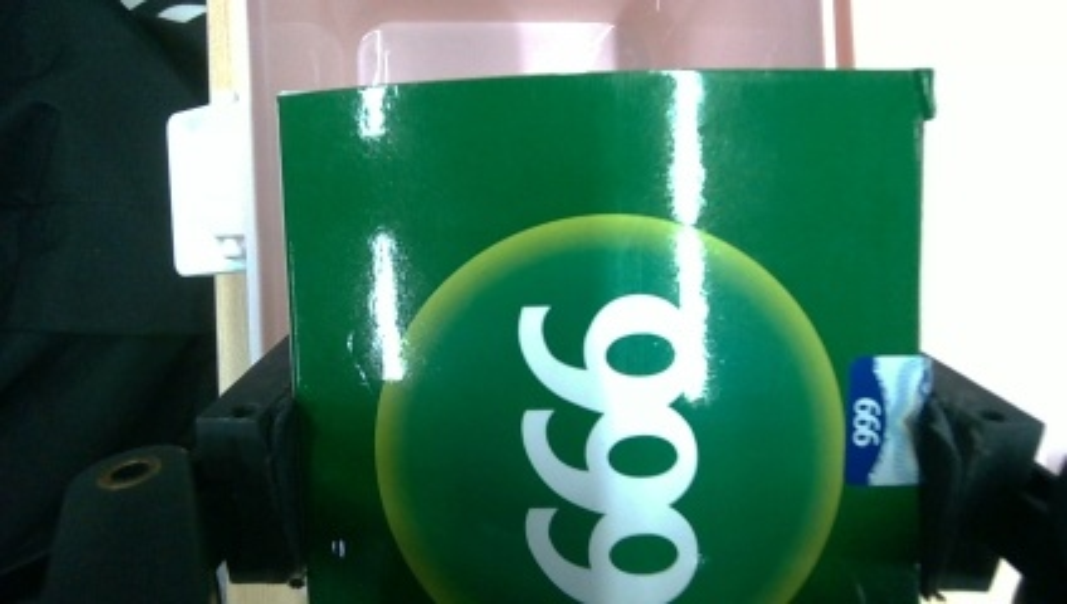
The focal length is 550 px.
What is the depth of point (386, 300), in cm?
6.7
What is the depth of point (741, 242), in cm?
6.5
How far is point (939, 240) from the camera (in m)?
0.297
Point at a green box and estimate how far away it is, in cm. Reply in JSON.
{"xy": [605, 250], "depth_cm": 6.5}
